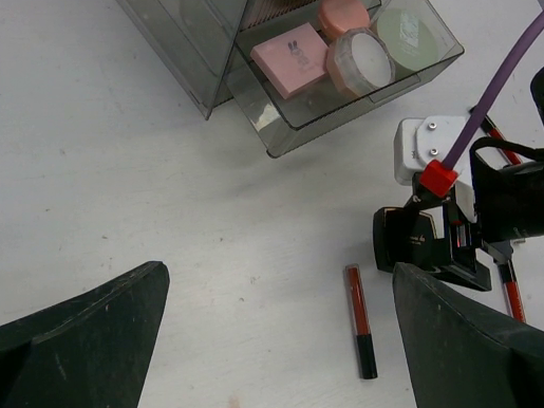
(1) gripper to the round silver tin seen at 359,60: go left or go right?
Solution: Right, I think.
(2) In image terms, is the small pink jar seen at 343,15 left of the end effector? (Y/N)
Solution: N
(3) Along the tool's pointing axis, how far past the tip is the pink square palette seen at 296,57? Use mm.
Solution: Approx. 274 mm.
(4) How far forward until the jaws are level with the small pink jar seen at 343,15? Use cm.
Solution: 33.8 cm along the approach axis.
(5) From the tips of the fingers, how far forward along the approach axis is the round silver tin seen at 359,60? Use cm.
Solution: Roughly 26.6 cm ahead of the tips.
